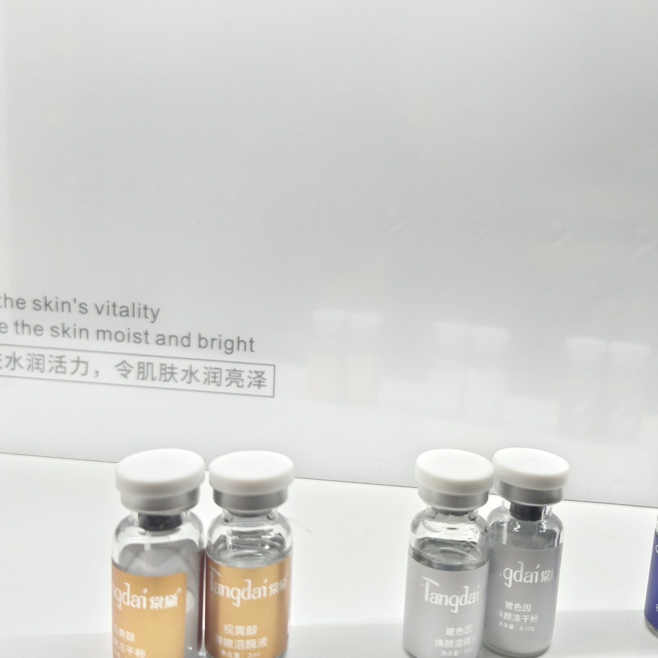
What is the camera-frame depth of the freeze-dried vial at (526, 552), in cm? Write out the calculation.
Edges: (531, 448), (515, 657)
Physical span across the view ≈ 4.5 cm
Span in pixels = sqrt((531 - 515)^2 + (657 - 448)^2) = 210 px
Focal length ≈ 690 px
Depth = focal length * physical span / span in pixels = 690 * 4.5 / 210 = 14.8 cm
